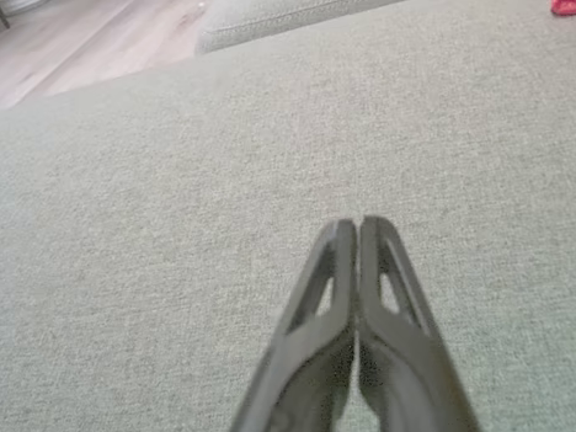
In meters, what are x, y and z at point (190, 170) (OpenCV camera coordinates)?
(-0.050, -0.024, 0.316)

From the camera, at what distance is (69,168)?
0.370 m

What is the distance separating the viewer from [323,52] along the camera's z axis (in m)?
0.395

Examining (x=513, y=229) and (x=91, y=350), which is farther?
(x=91, y=350)

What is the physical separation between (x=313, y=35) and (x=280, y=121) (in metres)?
0.141

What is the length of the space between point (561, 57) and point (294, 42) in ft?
0.662

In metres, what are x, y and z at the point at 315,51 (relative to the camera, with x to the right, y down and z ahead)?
(0.019, -0.111, 0.400)

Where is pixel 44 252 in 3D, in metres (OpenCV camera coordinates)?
(-0.115, 0.017, 0.301)

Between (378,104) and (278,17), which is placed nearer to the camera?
(378,104)

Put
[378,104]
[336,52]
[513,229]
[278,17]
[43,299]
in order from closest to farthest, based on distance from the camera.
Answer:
[513,229], [43,299], [378,104], [336,52], [278,17]

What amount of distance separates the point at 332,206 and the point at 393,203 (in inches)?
1.03

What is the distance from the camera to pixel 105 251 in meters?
0.285

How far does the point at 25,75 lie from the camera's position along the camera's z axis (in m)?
2.238

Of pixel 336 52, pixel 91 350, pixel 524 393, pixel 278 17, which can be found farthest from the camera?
pixel 278 17

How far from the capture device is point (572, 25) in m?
0.312

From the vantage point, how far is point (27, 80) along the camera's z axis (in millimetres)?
2167

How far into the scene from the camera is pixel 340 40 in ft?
1.320

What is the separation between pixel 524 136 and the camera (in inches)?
9.73

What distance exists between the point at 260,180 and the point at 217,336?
3.43 inches

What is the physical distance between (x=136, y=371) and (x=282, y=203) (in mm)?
90

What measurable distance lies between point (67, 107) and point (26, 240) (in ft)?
0.619

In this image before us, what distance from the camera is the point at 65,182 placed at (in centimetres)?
35.4
